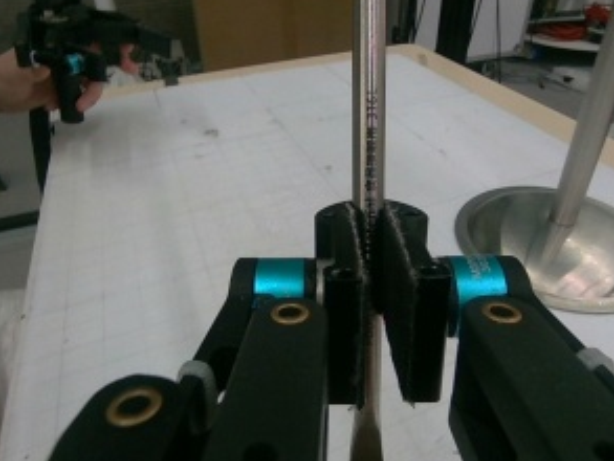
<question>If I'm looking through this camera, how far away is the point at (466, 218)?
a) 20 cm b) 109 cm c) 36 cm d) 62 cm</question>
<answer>c</answer>
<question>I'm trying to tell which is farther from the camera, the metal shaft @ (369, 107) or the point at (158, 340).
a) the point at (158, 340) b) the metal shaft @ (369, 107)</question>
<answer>a</answer>
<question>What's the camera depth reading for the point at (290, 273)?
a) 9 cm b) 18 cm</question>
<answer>a</answer>
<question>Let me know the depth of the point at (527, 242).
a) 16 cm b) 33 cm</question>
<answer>b</answer>
